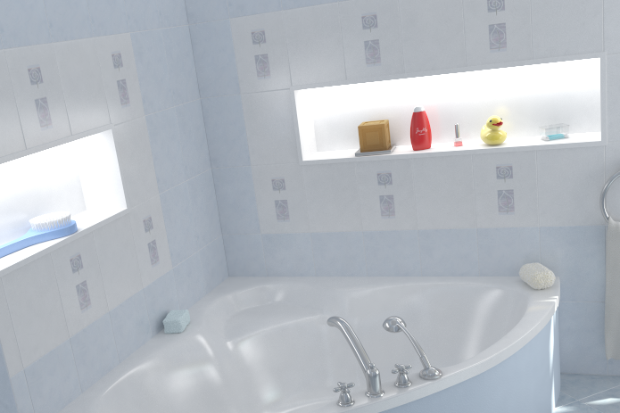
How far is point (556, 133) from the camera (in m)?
3.216
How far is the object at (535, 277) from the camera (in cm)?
324.7
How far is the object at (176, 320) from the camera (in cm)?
336.6
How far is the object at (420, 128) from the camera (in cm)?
341.8
